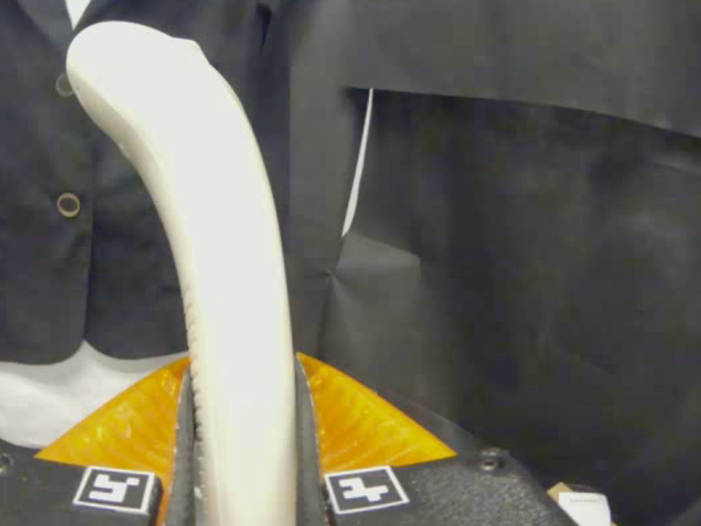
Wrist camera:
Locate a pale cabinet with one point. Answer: This photo doesn't show any pale cabinet.
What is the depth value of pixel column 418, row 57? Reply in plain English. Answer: 28.7 inches, roughly.
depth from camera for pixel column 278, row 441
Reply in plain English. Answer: Approximately 4.1 inches.
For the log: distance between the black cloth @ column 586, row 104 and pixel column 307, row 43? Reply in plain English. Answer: 27.2 inches or so.
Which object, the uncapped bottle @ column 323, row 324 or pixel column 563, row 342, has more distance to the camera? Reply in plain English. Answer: I'd need a view that shows the uncapped bottle, and this one doesn't.
